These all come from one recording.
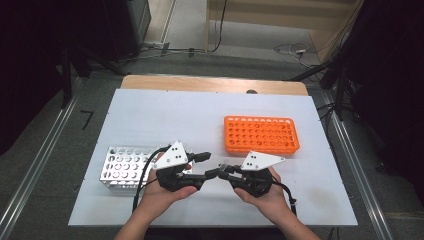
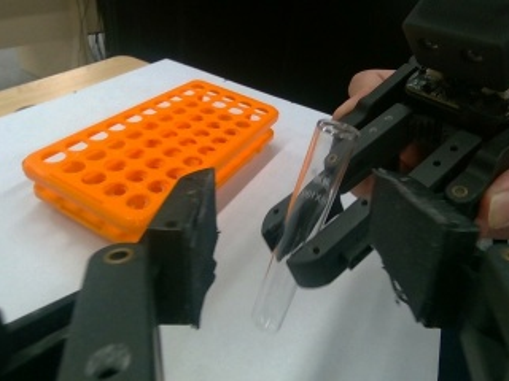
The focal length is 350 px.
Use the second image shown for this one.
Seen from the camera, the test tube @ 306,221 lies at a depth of 12.7 cm.
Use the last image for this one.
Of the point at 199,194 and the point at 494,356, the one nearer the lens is the point at 494,356.
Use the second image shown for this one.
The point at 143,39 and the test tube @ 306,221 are 145.9 cm apart.
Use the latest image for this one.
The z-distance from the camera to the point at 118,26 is 134.7 cm.
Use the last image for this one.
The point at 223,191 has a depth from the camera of 35.4 cm.
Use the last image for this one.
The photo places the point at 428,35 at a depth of 12.9 cm.
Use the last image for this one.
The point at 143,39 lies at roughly 136.9 cm from the camera.
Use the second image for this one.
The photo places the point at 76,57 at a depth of 170.9 cm.
